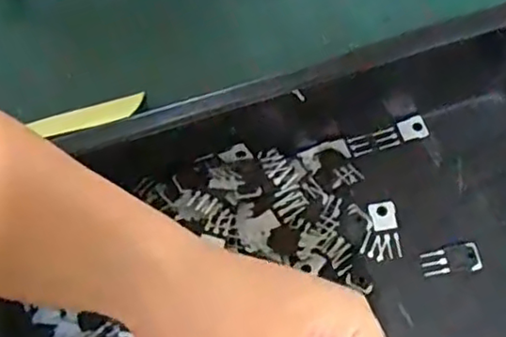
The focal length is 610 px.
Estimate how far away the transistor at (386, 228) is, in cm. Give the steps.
Edges: (377, 202), (385, 261)
Real size ≈ 3.6 cm
Size in the image = sqrt((385 - 377)^2 + (261 - 202)^2) = 60 px
Distance from the camera = focal length * real size / size in the image = 610 * 3.6 / 60 = 36.6 cm
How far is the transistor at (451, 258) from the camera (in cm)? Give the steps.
Edges: (419, 264), (481, 256)
Real size ≈ 3.7 cm
Size in the image = sqrt((481 - 419)^2 + (264 - 256)^2) = 63 px
Distance from the camera = focal length * real size / size in the image = 610 * 3.7 / 63 = 35.8 cm
